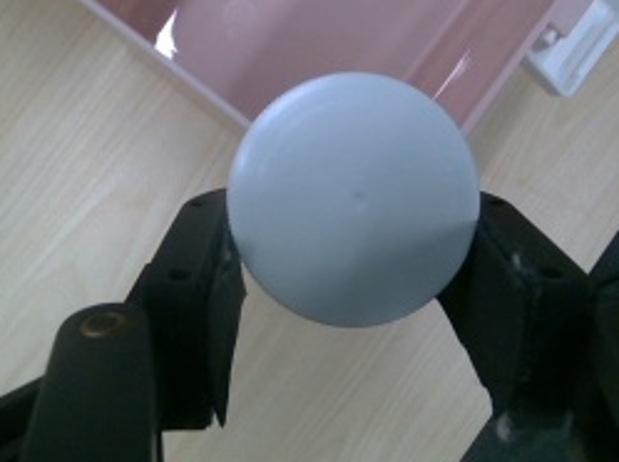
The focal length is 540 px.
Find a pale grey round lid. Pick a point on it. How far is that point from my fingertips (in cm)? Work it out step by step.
Where the fingertips would meet: pixel (337, 232), depth ≈ 11.4 cm
Pale grey round lid: pixel (354, 192), depth ≈ 8.5 cm
Ahead = object depth - fingertip depth = 8.5 - 11.4 = -2.9 cm
Right of the fingertips ≈ 0.0 cm
Down from the fingertips ≈ -0.8 cm
Total distance = sqrt(ahead^2 + right^2 + down^2) = sqrt((-2.9)^2 + 0.0^2 + (-0.8)^2) = 3.0 cm
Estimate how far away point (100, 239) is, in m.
0.291
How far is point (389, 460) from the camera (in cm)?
32.1
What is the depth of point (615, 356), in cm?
6.2
